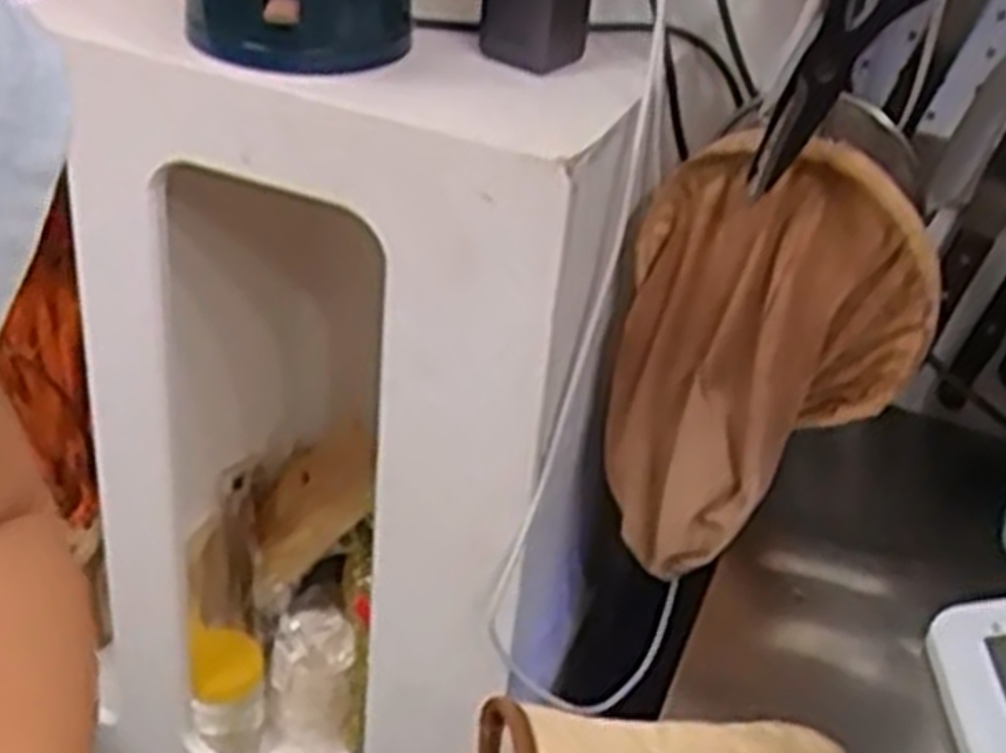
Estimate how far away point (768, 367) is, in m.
0.70
